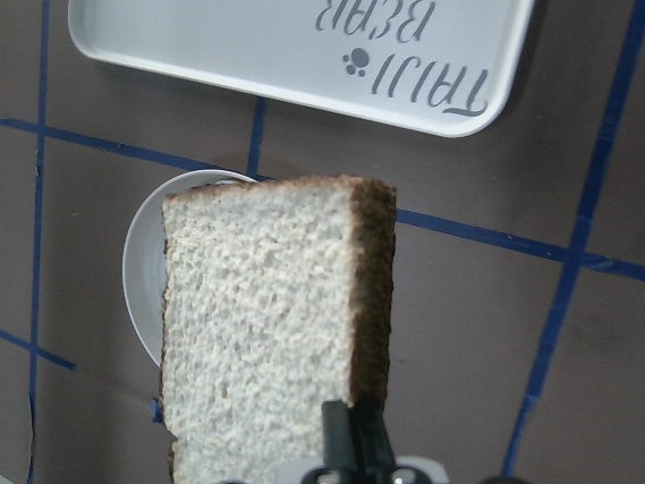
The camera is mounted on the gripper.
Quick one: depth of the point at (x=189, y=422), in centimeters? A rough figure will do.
19 centimeters
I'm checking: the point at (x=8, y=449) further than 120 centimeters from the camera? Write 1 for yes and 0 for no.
0
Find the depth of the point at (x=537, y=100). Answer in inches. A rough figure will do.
13 inches
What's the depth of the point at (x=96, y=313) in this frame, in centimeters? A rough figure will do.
52 centimeters
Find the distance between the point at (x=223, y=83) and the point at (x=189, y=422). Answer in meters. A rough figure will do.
0.30 meters
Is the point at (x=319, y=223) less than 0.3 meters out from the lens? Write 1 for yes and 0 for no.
1
